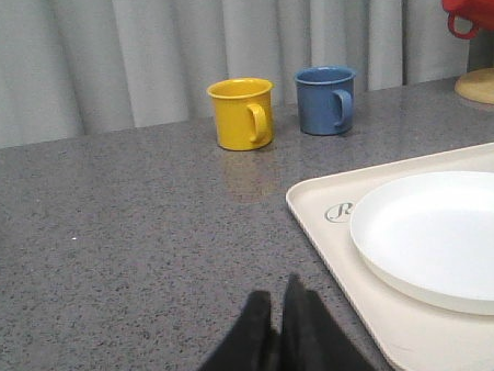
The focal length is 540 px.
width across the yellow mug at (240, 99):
6.6 cm
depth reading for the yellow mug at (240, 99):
59.9 cm
